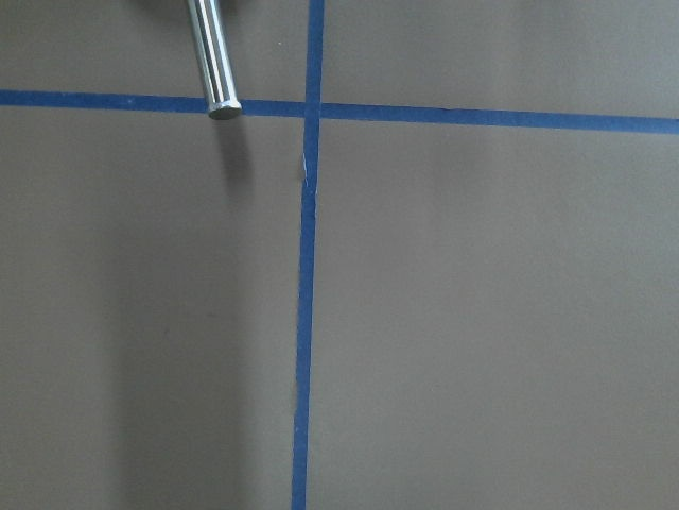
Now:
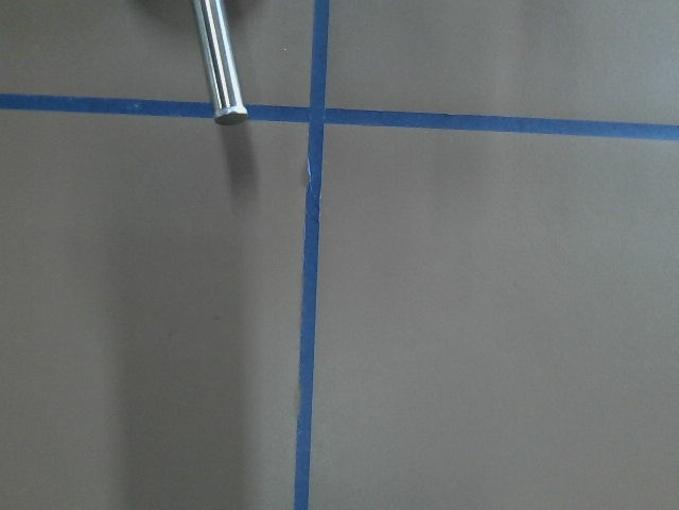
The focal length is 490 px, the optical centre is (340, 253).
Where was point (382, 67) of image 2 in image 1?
[378, 61]
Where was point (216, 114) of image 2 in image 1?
[210, 108]
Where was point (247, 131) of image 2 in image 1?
[242, 126]
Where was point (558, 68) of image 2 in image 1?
[556, 61]
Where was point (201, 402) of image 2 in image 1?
[197, 399]
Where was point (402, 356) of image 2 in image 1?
[399, 353]
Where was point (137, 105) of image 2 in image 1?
[131, 101]
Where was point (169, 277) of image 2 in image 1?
[164, 274]
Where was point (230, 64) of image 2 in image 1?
[224, 58]
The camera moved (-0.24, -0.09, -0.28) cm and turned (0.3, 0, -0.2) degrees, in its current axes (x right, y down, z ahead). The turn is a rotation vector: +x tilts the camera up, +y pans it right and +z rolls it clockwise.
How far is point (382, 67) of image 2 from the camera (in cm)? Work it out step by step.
Same point in image 1: (378, 61)
Lens distortion: small
With the camera's turn undone = (378, 61) rotated by (-0.3, 0, 0.2) degrees = (379, 64)
Disparity in x = 379 - 382 = -3 px, too small to triangulate
Depth by eye ≈ 32.7 cm
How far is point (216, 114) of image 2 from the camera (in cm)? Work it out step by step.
Same point in image 1: (210, 108)
Lens distortion: small
With the camera's turn undone = (210, 108) rotated by (-0.3, 0, 0.2) degrees = (211, 110)
Disparity in x = 211 - 216 = -5 px, too small to triangulate
Depth by eye ≈ 26.8 cm
